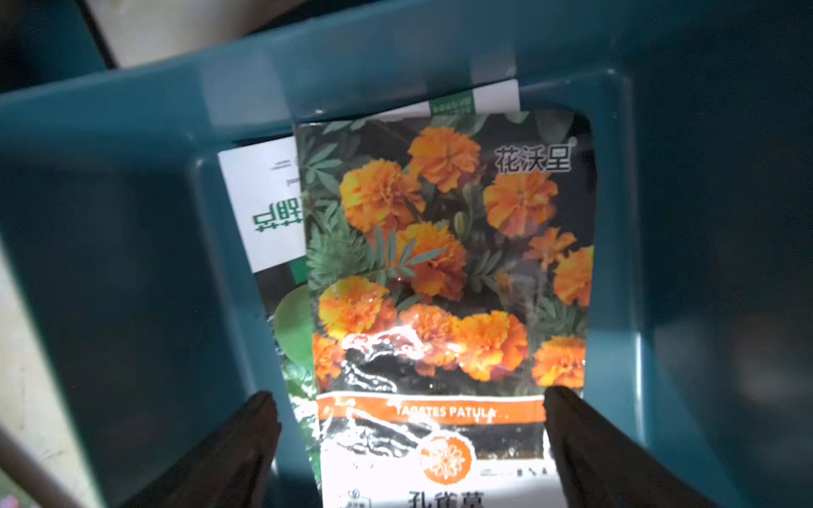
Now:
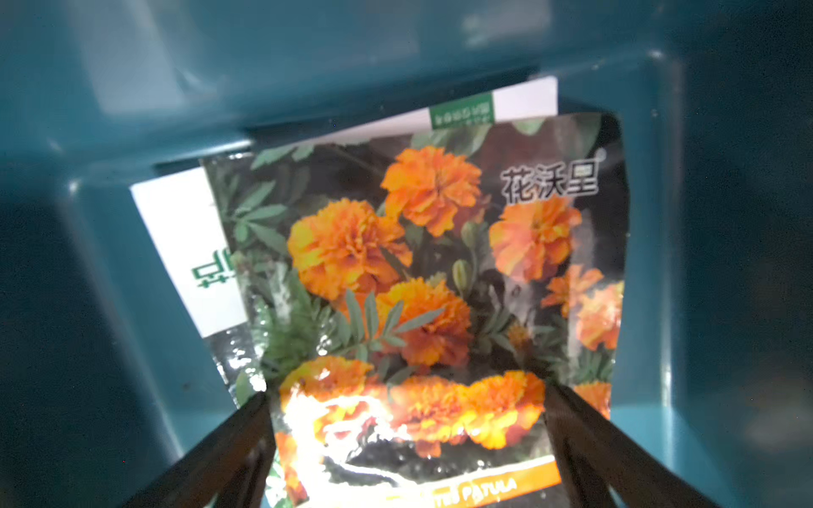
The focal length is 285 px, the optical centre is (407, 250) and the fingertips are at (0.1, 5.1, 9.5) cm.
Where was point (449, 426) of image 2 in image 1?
[444, 352]
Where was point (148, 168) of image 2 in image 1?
[233, 142]
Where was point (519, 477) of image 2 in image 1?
[498, 408]
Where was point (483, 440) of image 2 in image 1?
[471, 371]
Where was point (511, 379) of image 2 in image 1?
[496, 319]
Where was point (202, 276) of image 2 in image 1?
[259, 222]
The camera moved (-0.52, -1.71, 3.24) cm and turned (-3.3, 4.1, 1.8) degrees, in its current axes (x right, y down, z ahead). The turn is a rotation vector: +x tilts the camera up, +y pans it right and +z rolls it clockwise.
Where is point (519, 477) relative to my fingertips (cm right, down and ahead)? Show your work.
In image 1: (498, 408)
Lens distortion: small
Without the rotation = (498, 408) rotated by (3.3, -4.1, -1.8) degrees = (478, 382)
Parallax in y = 382 − 477 = -95 px
Pixels from centre = 382 − 250 = 132 px
Depth = (focal length × move down − pixels from centre × move ahead) / parallax = (285 × (-1.71) − 132 × 3.24) / (-95) = (-487.35 − 427.68) / (-95) = -915.03 / (-95) = 9.6 cm
Right of the camera ≈ 3.8 cm
Down from the camera ≈ 7.2 cm
Offset = (right, down, depth) − fingertips = (3.8, 7.2, 9.6) − (0.1, 5.1, 9.5) = (3.7, 2.1, 0.1) cm
Between the fingers? no
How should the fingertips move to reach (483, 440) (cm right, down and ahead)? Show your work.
In image 1: (471, 371)
Lens distortion: small
Without the rotation = (471, 371) rotated by (3.3, -4.1, -1.8) degrees = (452, 349)
Parallax in y = 349 − 440 = -91 px
Pixels from centre = 349 − 250 = 99 px
Depth = (focal length × move down − pixels from centre × move ahead) / parallax = (285 × (-1.71) − 99 × 3.24) / (-91) = (-487.35 − 320.76) / (-91) = -808.11 / (-91) = 8.9 cm
Right of the camera ≈ 2.4 cm
Down from the camera ≈ 5.5 cm
Offset = (right, down, depth) − fingertips = (2.4, 5.5, 8.9) − (0.1, 5.1, 9.5) = (2.3, 0.4, -0.6) cm
Between the fingers? maybe
